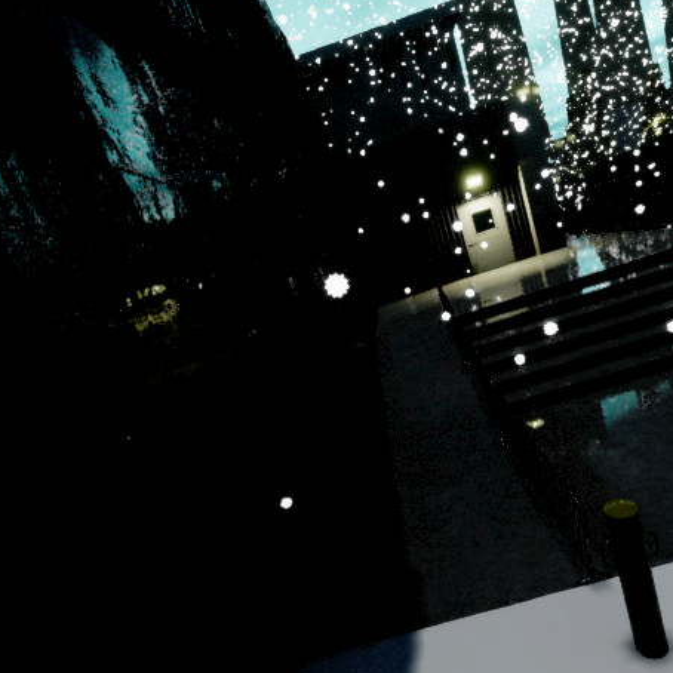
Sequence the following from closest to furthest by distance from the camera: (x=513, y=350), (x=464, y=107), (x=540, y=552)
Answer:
1. (x=540, y=552)
2. (x=513, y=350)
3. (x=464, y=107)

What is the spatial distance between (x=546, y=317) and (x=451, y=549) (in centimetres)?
616

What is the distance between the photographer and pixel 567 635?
3.44 m

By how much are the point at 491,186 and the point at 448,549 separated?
1371 cm

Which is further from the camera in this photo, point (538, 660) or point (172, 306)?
point (172, 306)

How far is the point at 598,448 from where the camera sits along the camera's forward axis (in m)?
5.92

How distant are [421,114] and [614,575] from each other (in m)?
31.5

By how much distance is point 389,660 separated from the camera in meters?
3.86

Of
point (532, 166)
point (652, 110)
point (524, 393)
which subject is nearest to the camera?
point (524, 393)

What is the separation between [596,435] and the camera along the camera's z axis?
6248 millimetres

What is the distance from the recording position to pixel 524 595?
406 centimetres

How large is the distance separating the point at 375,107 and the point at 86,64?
28396 mm

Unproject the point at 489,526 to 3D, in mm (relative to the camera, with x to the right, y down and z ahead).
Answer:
(1665, 2053, 4866)

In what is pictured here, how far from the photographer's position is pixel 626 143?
248 ft

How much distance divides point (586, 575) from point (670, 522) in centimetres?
108

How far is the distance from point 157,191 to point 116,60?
170 centimetres

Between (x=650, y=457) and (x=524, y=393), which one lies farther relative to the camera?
(x=524, y=393)

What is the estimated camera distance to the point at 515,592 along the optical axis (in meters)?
4.12

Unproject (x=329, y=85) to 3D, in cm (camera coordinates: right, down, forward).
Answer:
(-22, -1575, 3090)

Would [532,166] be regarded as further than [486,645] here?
Yes

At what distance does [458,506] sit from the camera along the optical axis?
17.3 ft

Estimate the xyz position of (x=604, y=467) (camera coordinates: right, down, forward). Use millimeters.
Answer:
(3304, 1616, 5465)

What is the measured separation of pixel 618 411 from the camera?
6664mm
